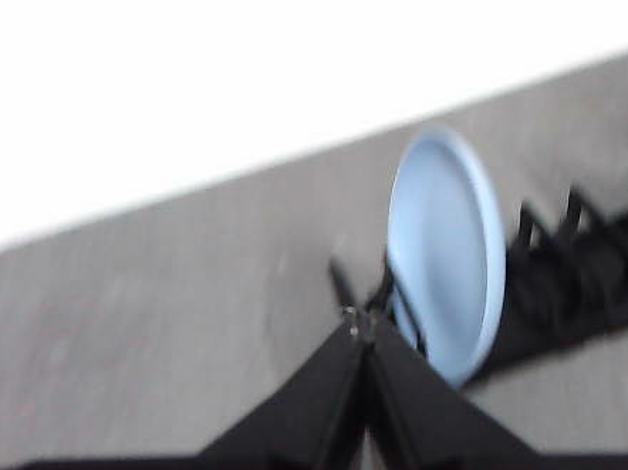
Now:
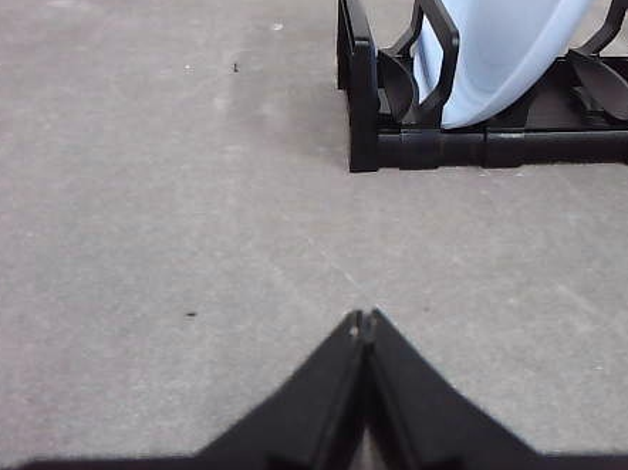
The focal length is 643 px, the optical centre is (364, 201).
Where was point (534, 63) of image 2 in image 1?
[476, 362]
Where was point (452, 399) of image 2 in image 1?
on the gripper
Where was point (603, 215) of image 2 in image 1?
[549, 416]
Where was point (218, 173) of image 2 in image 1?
hidden
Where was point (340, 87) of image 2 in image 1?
hidden
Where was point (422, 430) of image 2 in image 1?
on the gripper
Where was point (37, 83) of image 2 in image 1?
[137, 392]
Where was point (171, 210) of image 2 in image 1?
out of view
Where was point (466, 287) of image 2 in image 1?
out of view
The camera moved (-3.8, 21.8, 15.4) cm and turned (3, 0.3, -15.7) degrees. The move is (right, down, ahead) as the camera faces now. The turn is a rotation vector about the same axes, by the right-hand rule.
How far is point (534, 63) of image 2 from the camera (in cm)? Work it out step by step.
In image 1: (476, 362)
Lens distortion: small
Corrected for the turn = (476, 362) rotated by (-3, -0.3, 15.7) degrees = (421, 422)
Parallax in y = 422 − 63 = 359 px
Pixels from centre = 422 − 201 = 221 px
Depth = (focal length × move down − pixels from centre × move ahead) / parallax = (643 × 21.8 − 221 × 15.4) / 359 = (14017.4 − 3403.4) / 359 = 10614 / 359 = 29.6 cm
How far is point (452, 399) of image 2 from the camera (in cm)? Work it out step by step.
In image 1: it moves with the camera, so can't triangulate
Estimated depth ≈ 9.2 cm
